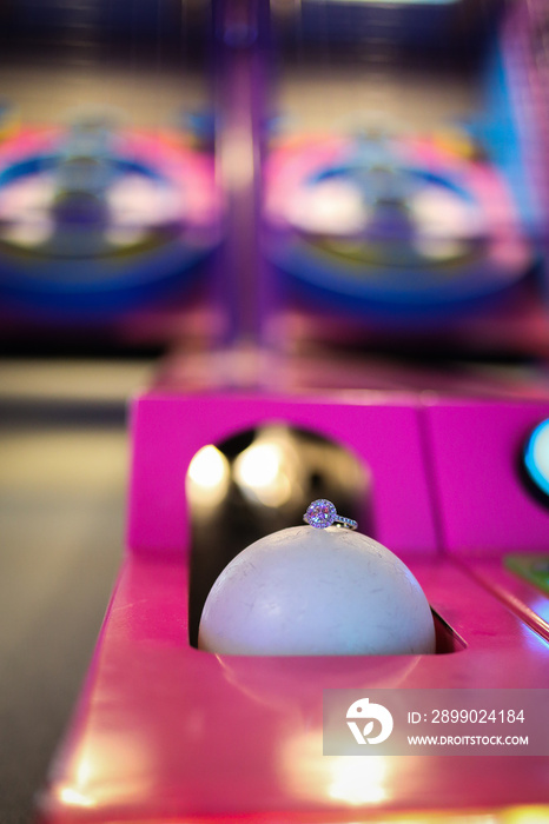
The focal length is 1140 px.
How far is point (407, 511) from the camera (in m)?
0.525
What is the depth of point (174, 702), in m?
0.333
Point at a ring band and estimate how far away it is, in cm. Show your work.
Location: (326, 516)
Endpoints: (306, 511), (357, 525)
Span in the image = √((357 − 306)² + (525 − 511)²) = 53 px
Real span ≈ 1.8 cm
Depth = focal length × real span ÷ span in the image = 1140 × 1.8 ÷ 53 = 38.7 cm
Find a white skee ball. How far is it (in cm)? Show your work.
Location: (316, 599)
Endpoints: (207, 597), (427, 602)
Span in the image = √((427 − 207)² + (602 − 597)²) = 220 px
Real span ≈ 7.2 cm
Depth = focal length × real span ÷ span in the image = 1140 × 7.2 ÷ 220 = 37.3 cm
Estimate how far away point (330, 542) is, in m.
0.390
